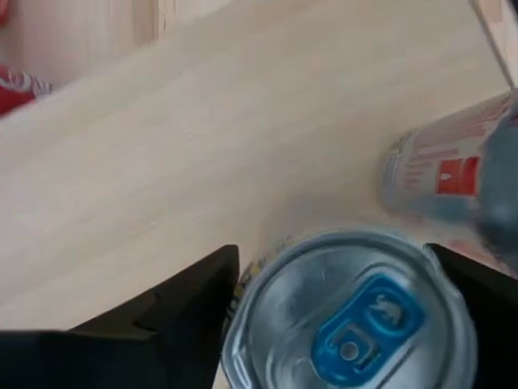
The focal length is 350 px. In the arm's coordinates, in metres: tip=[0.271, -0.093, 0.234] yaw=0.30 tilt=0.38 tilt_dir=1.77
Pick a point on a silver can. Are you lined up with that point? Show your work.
Silver can: at (352, 319)
Spot straight below the gripper: (334, 256)
Offset right in the image ≈ -0.001 m
Offset up in the image ≈ -0.007 m
Image right, in the arm's axes = (cos(yaw), sin(yaw)) = (cos(0.30), sin(0.30)) = (0.955, 0.296)
Image up, in the arm's axes = (-sin(yaw), cos(yaw)) = (-0.296, 0.955)
Move = offset right · image right + offset up · image up = -0.001 · (0.955, 0.296) + (-0.007) · (-0.296, 0.955) = (0.001, -0.007) m
New position = tip + move = (0.271, -0.093) + (0.001, -0.007) = (0.272, -0.100) m
Length of the move = √(0.001² + (-0.007)²) = 0.007 m
Lined up (within 0.02 m)? 0.007 < 0.02, so yes
